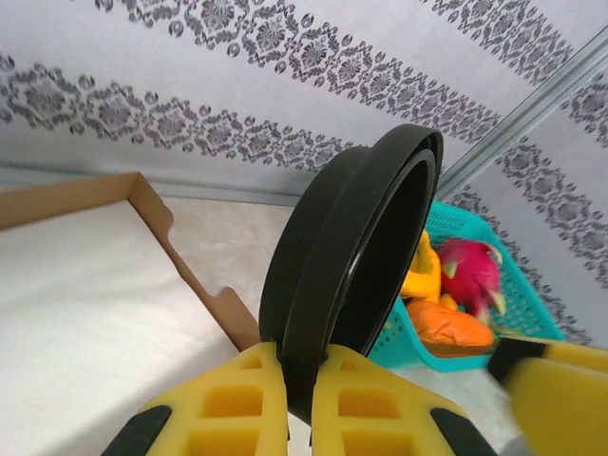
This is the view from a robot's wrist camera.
Tell me if the spot at pixel 284,351 is farther away than the spot at pixel 490,307.
No
Between the spot at pixel 284,351 and the lid at 361,247, how far is it? Say it as you would aloud.
Three centimetres
Depth-wise, the lid at 361,247 or the spot at pixel 341,327: which comes first?
The lid at 361,247
how far is the spot at pixel 341,327 from the spot at pixel 589,67 in real life
Say it as you would aloud.
Seventy centimetres
What is the distance between the camera and the spot at pixel 427,312? Say it as you would aloud.
Forty-four centimetres
I'd like the distance from the camera to the spot at pixel 199,272. Say it as you would aloud.
Forty centimetres
What is the distance between the camera and the spot at pixel 118,341? Say it as you would aloud.
Thirty centimetres
I need to know: is the spot at pixel 589,67 over 100 centimetres from the camera?
No
